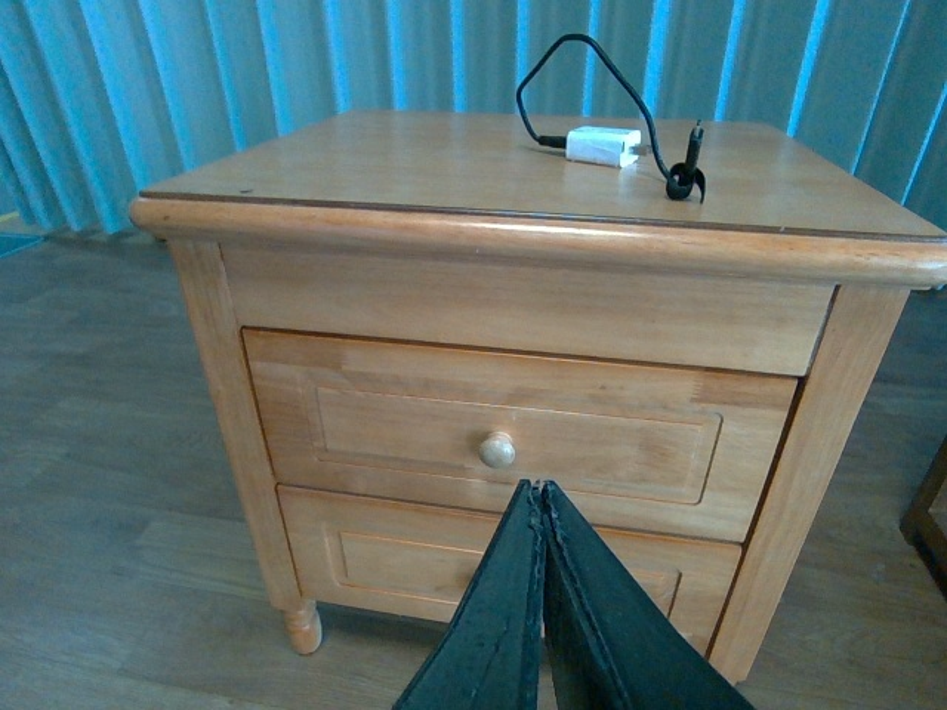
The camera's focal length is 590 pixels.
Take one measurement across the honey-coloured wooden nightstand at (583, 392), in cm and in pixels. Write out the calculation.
True size ≈ 44.5 cm
Edge pixels: (204, 368), (857, 411)
Size in the image = √((857 - 204)² + (411 - 368)²) = 654 px
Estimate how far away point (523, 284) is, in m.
0.356
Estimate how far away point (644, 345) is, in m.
0.363
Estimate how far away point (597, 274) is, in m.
0.344
